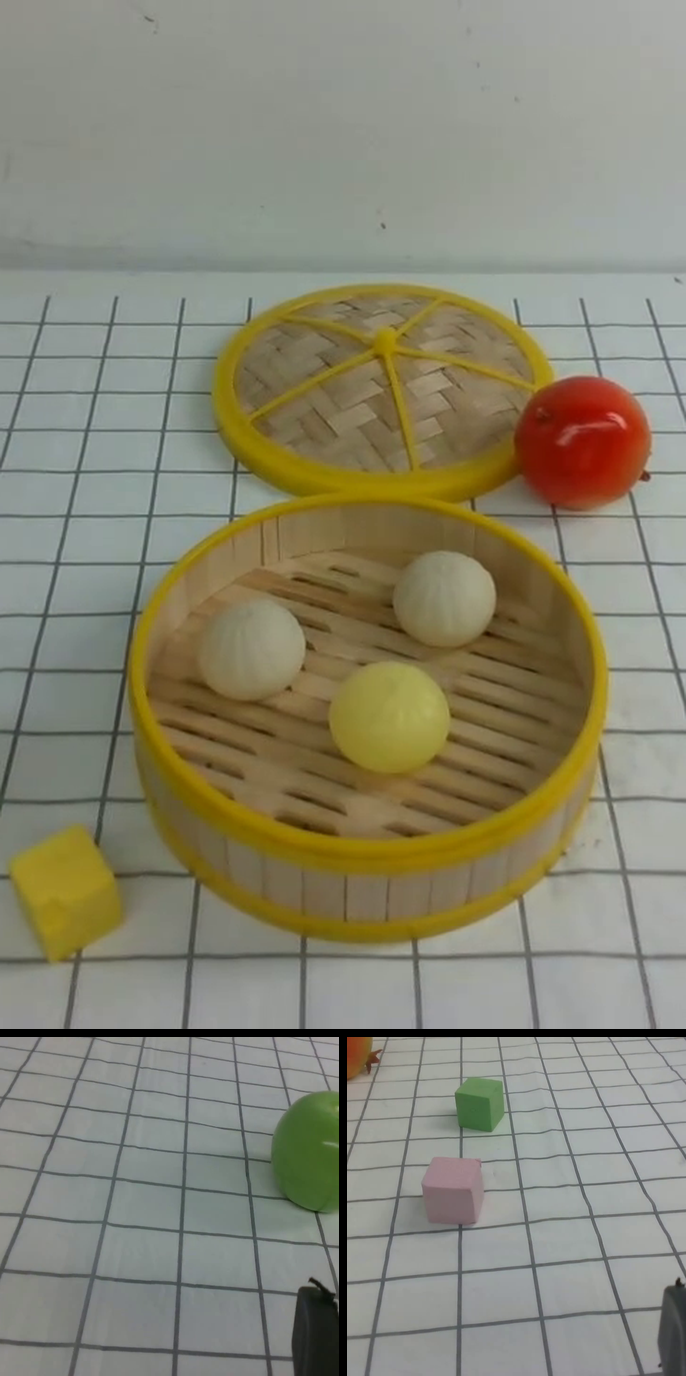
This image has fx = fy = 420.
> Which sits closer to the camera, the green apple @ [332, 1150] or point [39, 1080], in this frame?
green apple @ [332, 1150]
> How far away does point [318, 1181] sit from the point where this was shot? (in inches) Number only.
10.5
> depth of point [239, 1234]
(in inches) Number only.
10.7
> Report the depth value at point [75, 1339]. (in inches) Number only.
8.4
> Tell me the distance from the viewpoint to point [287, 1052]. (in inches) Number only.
18.7
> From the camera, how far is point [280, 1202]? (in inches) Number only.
11.8
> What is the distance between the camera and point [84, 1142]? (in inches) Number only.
12.7
